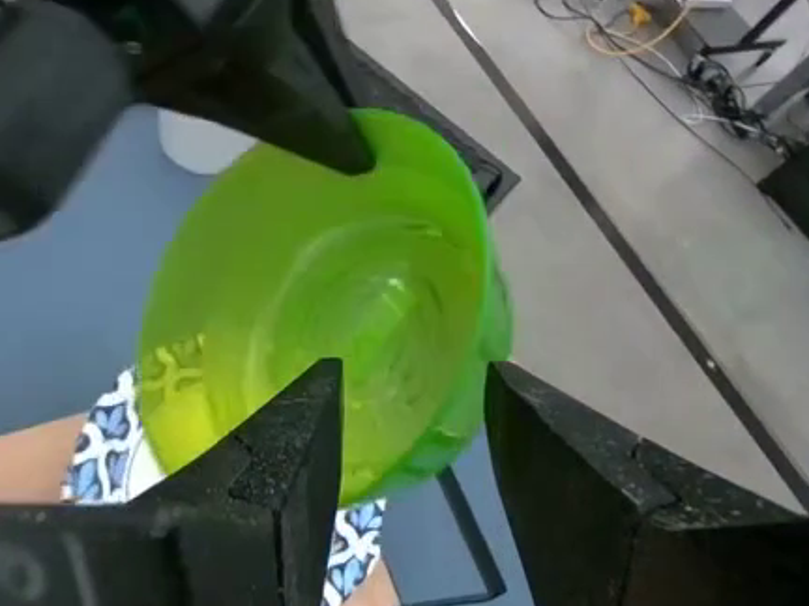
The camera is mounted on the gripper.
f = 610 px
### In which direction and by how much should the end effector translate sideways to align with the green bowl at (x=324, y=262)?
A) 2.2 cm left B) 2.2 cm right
A)

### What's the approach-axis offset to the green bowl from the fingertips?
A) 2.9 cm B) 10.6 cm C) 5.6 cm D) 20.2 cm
B)

